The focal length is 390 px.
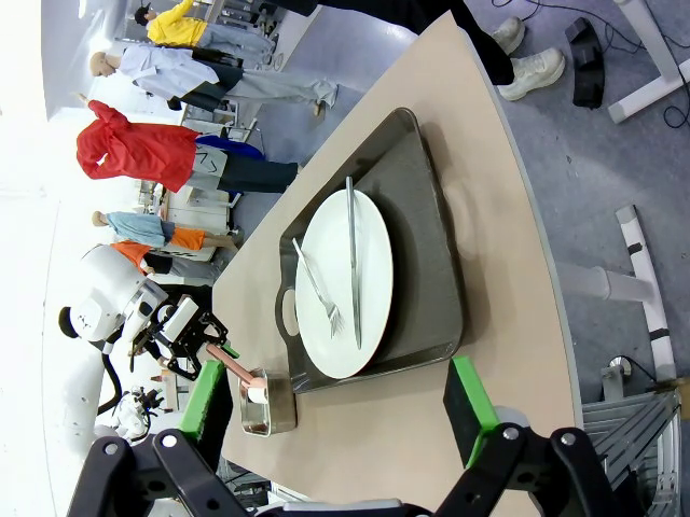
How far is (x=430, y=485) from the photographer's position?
0.370m

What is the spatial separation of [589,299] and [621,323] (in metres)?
0.123

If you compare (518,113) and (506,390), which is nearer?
(506,390)

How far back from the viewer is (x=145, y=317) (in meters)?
0.592

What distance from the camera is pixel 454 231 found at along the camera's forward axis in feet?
1.274

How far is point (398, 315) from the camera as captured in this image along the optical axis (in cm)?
44.4

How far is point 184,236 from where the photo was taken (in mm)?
3788

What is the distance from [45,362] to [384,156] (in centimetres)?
378.9

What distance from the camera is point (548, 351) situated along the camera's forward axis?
282 mm

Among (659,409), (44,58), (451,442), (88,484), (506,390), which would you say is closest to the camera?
(88,484)

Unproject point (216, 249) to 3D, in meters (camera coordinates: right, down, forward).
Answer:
(-1.450, -0.189, 4.195)

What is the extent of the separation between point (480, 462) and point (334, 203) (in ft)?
1.615

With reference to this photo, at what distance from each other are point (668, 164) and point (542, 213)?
17.66 inches

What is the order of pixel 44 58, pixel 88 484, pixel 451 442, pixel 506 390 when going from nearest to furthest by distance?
1. pixel 88 484
2. pixel 506 390
3. pixel 451 442
4. pixel 44 58

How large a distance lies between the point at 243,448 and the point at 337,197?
0.730 meters

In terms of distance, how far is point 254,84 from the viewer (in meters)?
2.168

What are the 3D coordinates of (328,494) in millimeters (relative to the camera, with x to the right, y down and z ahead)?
(-28, 362, 545)

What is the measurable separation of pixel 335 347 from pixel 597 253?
85.8 cm

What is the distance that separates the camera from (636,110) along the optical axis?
2.677 feet

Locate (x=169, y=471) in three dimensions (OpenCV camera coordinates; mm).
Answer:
(-43, 50, 79)

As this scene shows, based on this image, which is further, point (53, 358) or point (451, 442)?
point (53, 358)

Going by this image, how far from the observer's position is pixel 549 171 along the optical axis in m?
1.112

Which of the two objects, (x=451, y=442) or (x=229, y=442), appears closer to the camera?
(x=451, y=442)
